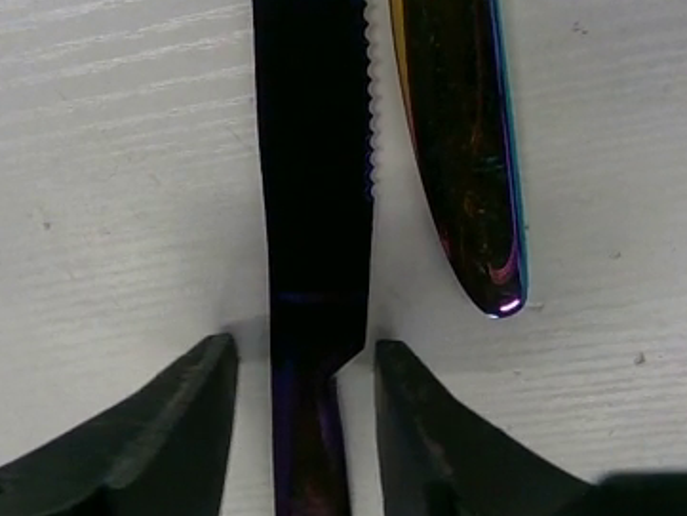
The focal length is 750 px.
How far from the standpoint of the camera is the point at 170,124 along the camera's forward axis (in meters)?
0.13

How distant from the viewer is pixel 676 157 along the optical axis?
130mm

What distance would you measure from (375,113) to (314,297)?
0.120 ft

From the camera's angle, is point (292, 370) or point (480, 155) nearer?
point (480, 155)

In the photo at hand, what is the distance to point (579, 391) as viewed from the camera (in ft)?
0.50

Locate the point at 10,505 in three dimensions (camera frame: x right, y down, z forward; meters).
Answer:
(-0.030, 0.022, 0.066)

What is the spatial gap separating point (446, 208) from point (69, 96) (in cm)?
6.8

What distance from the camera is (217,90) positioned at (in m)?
0.13

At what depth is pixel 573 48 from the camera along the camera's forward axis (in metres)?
0.12

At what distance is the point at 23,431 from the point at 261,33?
100 millimetres

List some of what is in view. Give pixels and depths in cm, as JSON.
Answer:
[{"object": "rainbow knife", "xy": [461, 48], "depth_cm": 11.9}, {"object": "dark purple knife", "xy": [311, 86], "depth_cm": 12.4}]

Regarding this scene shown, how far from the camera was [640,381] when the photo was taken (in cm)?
15.1

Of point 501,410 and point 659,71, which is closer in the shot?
point 659,71

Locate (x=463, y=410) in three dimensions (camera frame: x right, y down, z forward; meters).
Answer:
(0.017, 0.021, 0.103)

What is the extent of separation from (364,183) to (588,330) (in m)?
0.05

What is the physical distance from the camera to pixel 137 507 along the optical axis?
0.08 metres

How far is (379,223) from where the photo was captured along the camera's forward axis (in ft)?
0.45
